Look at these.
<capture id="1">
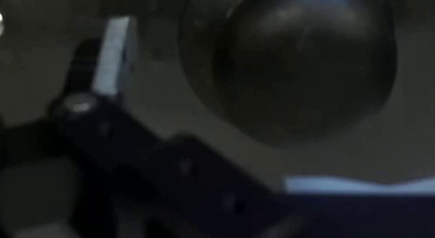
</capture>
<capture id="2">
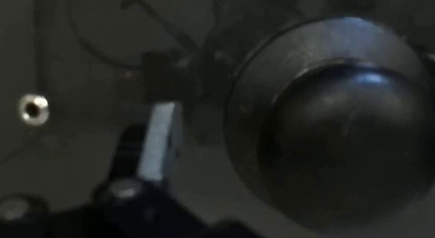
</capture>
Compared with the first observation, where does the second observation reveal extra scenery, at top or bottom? top
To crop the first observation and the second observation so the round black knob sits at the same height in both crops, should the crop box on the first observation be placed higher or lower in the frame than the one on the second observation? higher
